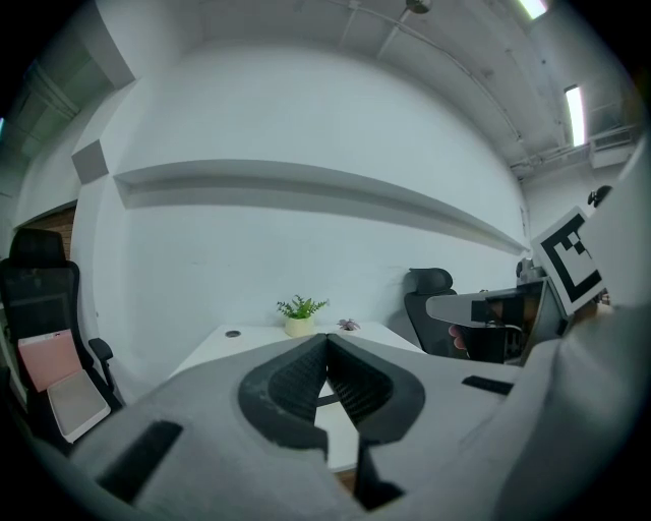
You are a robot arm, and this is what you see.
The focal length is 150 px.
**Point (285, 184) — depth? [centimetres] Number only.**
72.0

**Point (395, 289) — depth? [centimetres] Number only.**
87.7

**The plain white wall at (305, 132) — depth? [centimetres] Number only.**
58.9

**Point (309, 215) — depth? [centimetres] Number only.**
75.1

